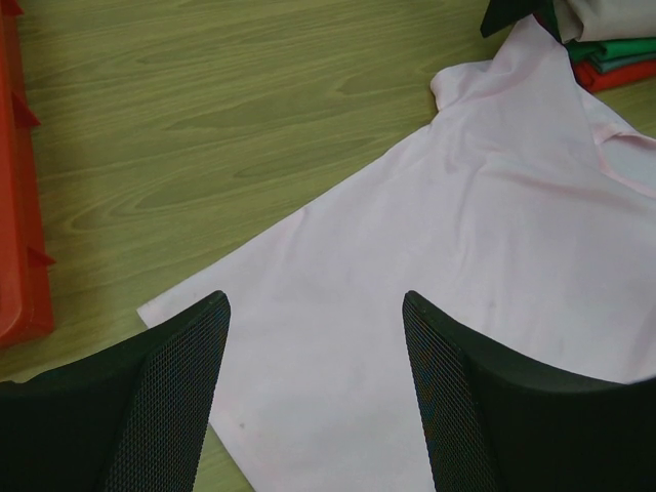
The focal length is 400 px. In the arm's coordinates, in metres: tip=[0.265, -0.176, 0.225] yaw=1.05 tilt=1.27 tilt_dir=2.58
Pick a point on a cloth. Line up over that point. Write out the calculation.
Cloth: pixel (510, 210)
Where the gripper would land: (293, 365)
Gap right in the picture: about 0.223 m
Gap up in the picture: about 0.158 m
Picture right, in the arm's axes = (cos(yaw), sin(yaw)) = (cos(1.05), sin(1.05)) = (0.498, 0.867)
Picture up, in the arm's axes = (-sin(yaw), cos(yaw)) = (-0.867, 0.498)
Move = gap right * picture right + gap up * picture up = 0.223 * (0.498, 0.867) + 0.158 * (-0.867, 0.498) = (-0.026, 0.272) m
Goal = tip + move = (0.265, -0.176) + (-0.026, 0.272) = (0.239, 0.096) m
Length of the move = sqrt((-0.026)^2 + 0.272^2) = 0.273 m
Lined up already (within 0.02 m)? 0.273 >= 0.02, so no
